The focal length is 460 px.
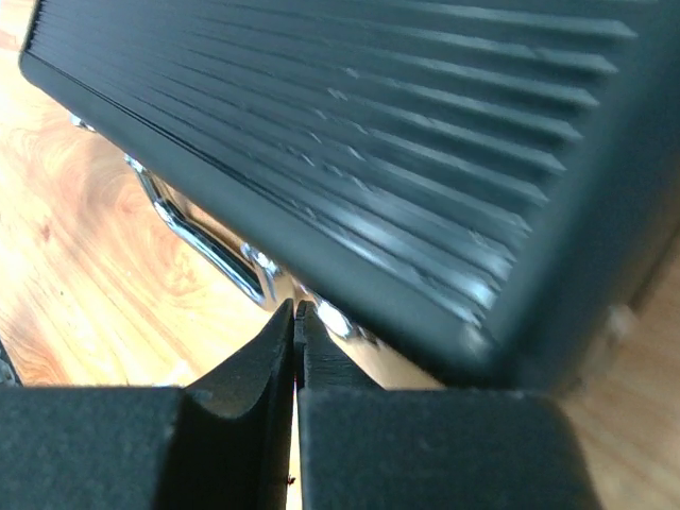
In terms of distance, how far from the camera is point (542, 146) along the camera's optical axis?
0.073 meters

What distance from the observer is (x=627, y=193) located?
6.8cm

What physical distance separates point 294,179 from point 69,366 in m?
0.274

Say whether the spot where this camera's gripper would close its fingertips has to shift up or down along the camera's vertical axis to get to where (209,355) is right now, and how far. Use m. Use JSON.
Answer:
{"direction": "down", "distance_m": 0.028}

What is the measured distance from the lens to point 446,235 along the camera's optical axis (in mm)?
81

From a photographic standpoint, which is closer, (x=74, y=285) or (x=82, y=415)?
(x=82, y=415)

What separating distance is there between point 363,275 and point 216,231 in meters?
0.138

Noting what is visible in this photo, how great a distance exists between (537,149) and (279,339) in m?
0.067

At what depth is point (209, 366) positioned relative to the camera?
20.8 cm

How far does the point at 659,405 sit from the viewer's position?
109 millimetres

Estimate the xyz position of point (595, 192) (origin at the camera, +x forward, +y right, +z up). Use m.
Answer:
(0.069, 0.038, 0.009)

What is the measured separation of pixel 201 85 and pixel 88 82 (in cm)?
7.9

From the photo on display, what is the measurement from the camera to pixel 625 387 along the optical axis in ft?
0.371

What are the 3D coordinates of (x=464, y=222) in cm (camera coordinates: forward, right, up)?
(7.9, 2.1, 0.6)

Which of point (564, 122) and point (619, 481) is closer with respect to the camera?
point (564, 122)

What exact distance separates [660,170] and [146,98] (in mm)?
145

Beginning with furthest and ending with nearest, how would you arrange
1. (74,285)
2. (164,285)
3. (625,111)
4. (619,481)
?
1. (74,285)
2. (164,285)
3. (619,481)
4. (625,111)

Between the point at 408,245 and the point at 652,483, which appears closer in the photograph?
the point at 408,245

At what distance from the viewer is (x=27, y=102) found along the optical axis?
16.66 inches

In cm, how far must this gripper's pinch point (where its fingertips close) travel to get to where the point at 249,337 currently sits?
5.5

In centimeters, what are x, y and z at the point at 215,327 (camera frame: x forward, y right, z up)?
(20.9, -5.8, -3.4)

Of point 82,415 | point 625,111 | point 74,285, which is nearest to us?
point 82,415

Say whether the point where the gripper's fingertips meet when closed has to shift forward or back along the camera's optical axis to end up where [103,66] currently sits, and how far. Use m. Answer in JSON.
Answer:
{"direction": "forward", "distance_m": 0.024}

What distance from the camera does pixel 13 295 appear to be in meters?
0.381

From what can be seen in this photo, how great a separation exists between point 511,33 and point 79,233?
1.045ft

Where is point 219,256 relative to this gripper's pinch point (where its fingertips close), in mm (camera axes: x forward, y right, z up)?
(50, -40, 18)

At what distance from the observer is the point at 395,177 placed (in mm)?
89
